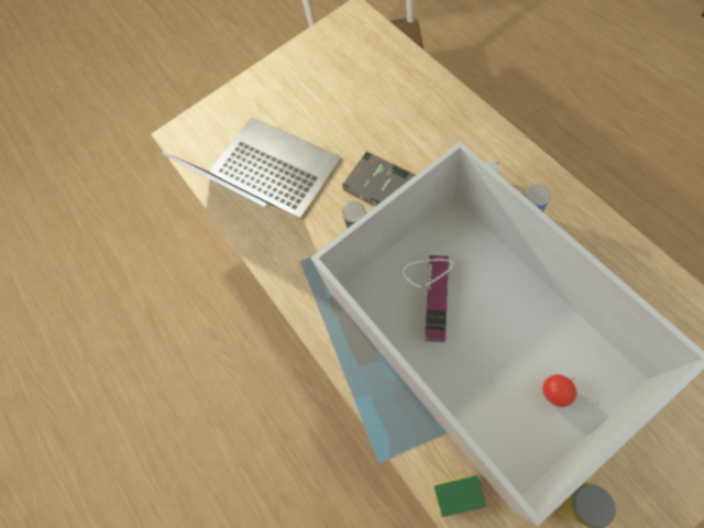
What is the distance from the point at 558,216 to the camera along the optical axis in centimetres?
117.6

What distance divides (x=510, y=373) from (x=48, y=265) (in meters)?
2.144

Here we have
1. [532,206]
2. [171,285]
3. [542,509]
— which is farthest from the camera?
[171,285]

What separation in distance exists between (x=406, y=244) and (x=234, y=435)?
1.137 m

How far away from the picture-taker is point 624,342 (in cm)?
99.7

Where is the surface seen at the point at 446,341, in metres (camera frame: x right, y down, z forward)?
(0.211, 0.174, 1.098)

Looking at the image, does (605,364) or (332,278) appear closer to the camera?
(332,278)

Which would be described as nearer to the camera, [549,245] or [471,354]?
[549,245]

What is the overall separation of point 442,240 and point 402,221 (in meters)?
0.132

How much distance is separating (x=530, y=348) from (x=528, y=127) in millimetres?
1448

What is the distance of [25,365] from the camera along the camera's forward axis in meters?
2.103

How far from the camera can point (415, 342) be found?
3.630 feet

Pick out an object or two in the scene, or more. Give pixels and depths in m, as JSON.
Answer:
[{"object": "jar", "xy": [589, 506], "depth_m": 0.819}, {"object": "laptop", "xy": [272, 168], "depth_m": 1.322}, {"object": "book", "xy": [375, 179], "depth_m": 1.247}, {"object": "sponge", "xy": [459, 495], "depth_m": 0.952}]

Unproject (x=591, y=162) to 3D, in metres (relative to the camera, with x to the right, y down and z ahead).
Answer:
(1.024, -0.436, 2.100)

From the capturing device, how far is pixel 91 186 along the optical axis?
2.414m

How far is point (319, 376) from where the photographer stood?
191.7cm

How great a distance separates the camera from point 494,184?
1.011 m

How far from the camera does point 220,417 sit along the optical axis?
191.0 cm
